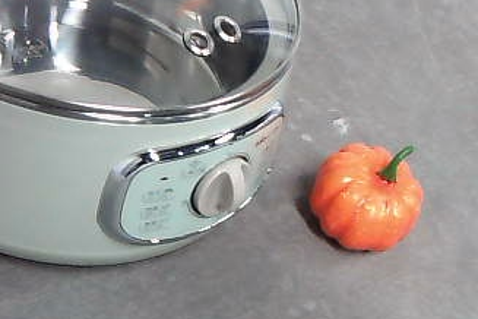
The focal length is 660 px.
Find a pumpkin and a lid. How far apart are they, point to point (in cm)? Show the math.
Pumpkin: pixel (366, 198), depth ≈ 47.0 cm
Lid: pixel (57, 22), depth ≈ 45.7 cm
Offset in the image plane ≈ 24.3 cm
Depth offset = 47.0 - 45.7 = 1.3 cm
Total distance = sqrt(offset in the image plane^2 + depth offset^2) = sqrt(24.3^2 + 1.3^2) = 24.3 cm
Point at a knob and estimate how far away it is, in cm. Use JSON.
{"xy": [219, 193], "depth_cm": 38.2}
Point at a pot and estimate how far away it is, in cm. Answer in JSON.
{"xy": [70, 62], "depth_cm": 48.4}
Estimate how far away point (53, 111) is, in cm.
30.3
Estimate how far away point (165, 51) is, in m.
0.464
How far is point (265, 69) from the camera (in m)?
0.375
